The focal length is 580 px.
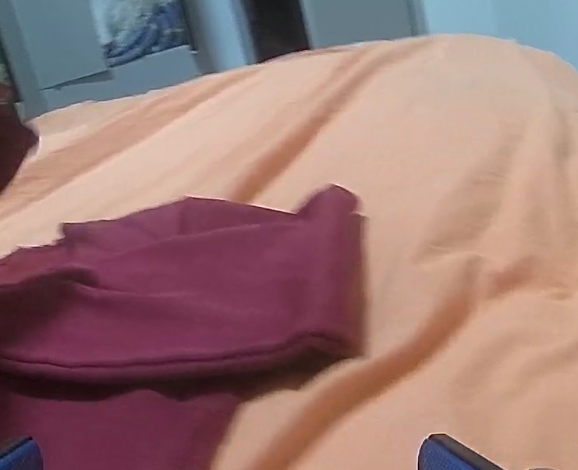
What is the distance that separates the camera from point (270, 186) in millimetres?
472

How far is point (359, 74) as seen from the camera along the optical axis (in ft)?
2.23

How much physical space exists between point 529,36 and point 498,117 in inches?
90.67

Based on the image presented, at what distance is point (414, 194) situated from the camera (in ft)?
1.29

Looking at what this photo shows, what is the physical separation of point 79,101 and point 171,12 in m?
0.66

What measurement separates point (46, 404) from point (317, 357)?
0.14 m

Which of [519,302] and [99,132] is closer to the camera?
[519,302]

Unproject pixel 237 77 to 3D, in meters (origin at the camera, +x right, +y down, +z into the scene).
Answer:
(-0.070, -0.225, 0.818)

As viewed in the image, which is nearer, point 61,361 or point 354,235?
point 61,361

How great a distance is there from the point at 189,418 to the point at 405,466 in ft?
0.33

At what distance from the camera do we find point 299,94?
0.68 m

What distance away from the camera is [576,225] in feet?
1.08

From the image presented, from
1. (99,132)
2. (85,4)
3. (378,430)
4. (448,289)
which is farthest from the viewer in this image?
(85,4)

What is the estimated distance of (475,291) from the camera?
0.31 m

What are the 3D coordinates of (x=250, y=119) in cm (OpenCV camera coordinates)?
(-4.0, -12.6, 63.7)

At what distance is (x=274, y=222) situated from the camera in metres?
0.38

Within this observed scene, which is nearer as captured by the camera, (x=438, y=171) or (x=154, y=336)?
(x=154, y=336)

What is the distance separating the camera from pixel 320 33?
92.84 inches

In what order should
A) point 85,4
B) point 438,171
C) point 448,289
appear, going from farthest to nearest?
point 85,4
point 438,171
point 448,289

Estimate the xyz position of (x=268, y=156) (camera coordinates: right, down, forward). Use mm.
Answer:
(-17, -68, 504)

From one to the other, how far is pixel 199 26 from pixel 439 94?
8.142ft

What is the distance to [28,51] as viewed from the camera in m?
2.72

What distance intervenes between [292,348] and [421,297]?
0.08 metres
